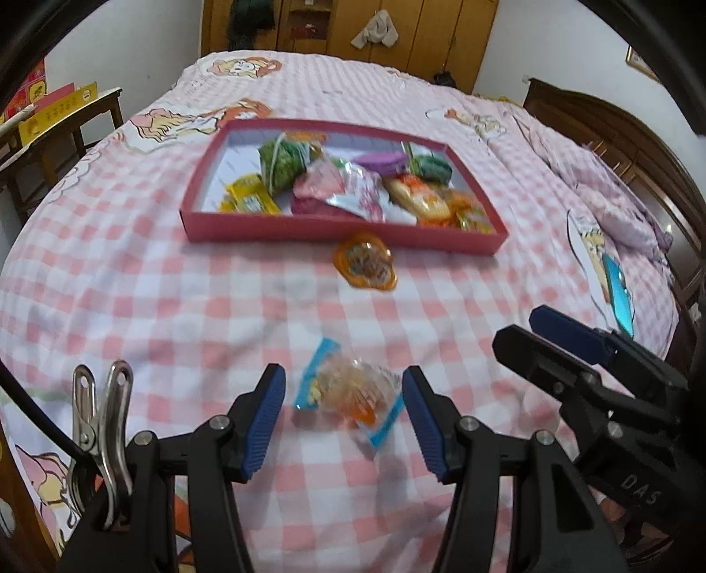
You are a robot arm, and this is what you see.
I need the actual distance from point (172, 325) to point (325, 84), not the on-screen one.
31.4 in
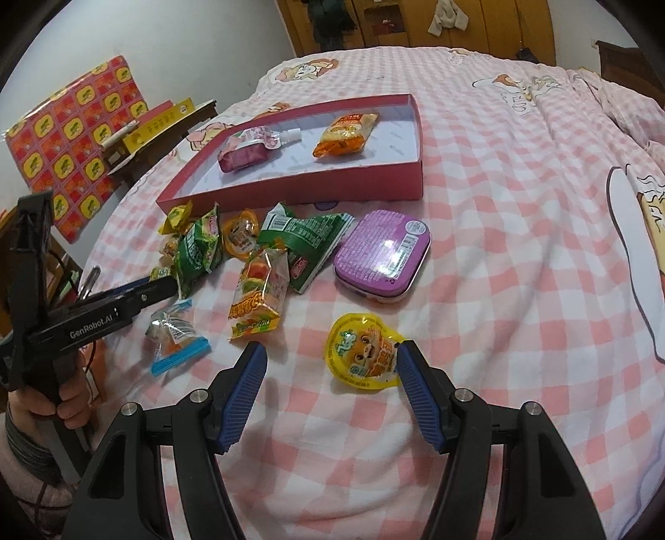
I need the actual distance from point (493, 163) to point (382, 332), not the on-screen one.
7.2 in
